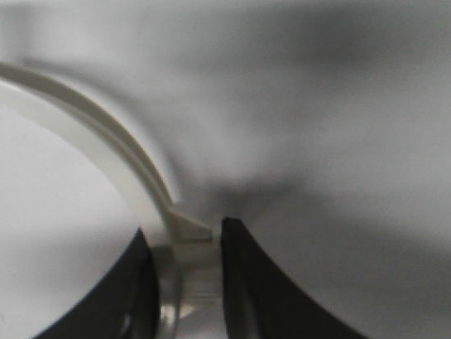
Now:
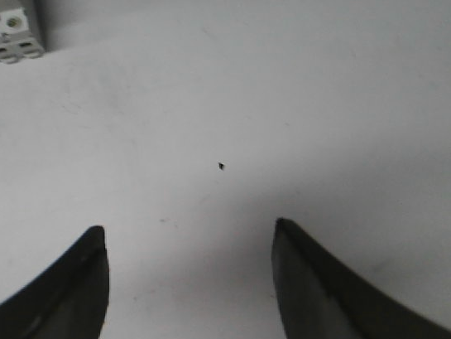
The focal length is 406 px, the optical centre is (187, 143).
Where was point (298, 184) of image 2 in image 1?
out of view
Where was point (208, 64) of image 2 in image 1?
out of view
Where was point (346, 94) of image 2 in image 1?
out of view
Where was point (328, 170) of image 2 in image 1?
out of view
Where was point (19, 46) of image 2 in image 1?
out of view
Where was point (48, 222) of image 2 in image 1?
out of view
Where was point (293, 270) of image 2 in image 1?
on the gripper
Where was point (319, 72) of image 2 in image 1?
out of view
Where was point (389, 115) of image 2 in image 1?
out of view
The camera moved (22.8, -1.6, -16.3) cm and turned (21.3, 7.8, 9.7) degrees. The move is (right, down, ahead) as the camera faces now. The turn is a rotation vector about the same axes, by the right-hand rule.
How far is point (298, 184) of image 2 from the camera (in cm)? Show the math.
Same point in image 1: out of view, so can't triangulate
Depth by eye ≈ 30.3 cm
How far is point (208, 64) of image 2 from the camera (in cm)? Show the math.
Same point in image 1: out of view, so can't triangulate
Depth by eye ≈ 31.7 cm
